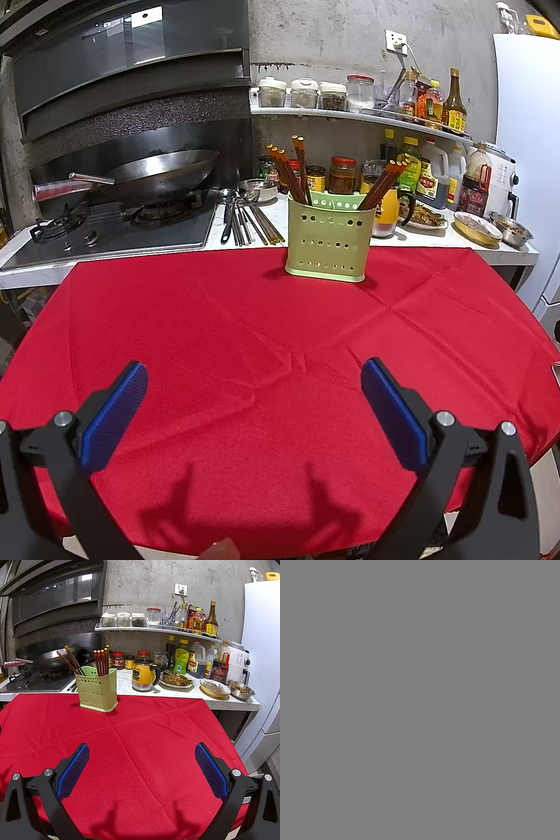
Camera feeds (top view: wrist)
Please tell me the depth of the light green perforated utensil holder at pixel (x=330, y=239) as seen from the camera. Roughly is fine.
16 inches

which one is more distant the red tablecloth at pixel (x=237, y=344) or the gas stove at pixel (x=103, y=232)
The gas stove

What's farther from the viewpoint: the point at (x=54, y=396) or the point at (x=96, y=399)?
The point at (x=54, y=396)

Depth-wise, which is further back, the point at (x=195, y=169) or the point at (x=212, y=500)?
The point at (x=195, y=169)

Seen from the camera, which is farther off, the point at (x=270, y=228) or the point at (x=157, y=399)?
The point at (x=270, y=228)

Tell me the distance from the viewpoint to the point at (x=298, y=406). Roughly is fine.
10 inches

